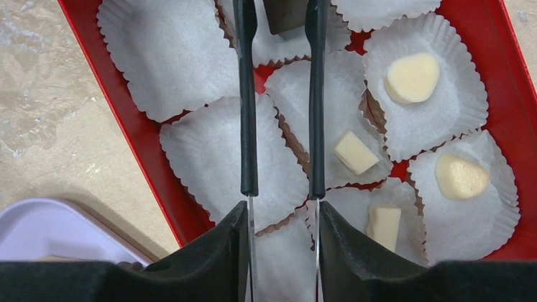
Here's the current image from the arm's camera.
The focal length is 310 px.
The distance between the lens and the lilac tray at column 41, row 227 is 21 cm.
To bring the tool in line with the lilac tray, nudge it left.
